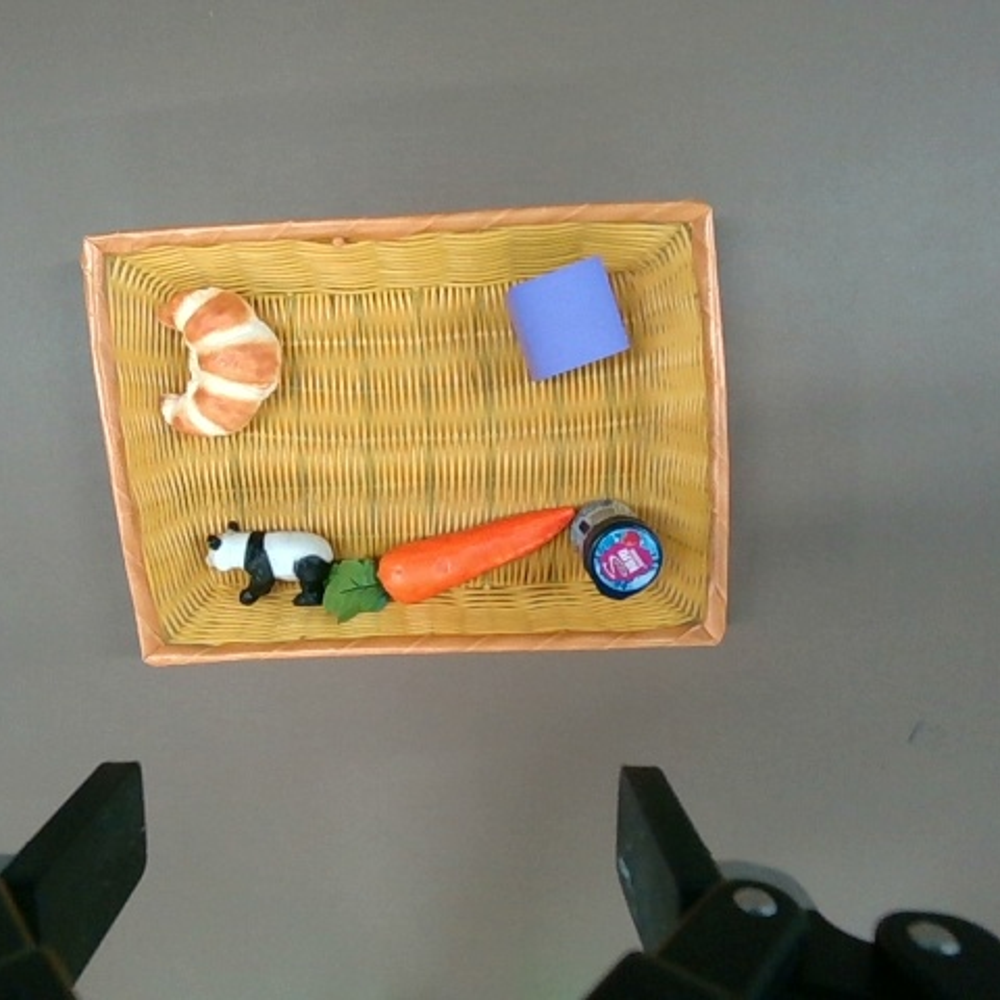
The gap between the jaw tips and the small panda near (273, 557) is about 41.4cm.
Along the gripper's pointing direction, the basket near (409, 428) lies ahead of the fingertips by 42.1cm.
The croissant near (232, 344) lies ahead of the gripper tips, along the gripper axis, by 37.2cm.
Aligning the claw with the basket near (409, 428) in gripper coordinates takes 0.6cm to the left and 8.3cm up.
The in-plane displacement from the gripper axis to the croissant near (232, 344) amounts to 12.0cm to the left and 13.7cm up.
